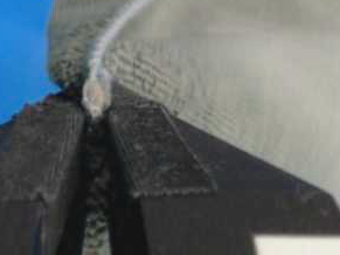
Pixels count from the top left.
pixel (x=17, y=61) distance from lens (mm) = 498
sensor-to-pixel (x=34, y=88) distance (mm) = 493
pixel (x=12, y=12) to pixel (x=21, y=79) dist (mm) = 50
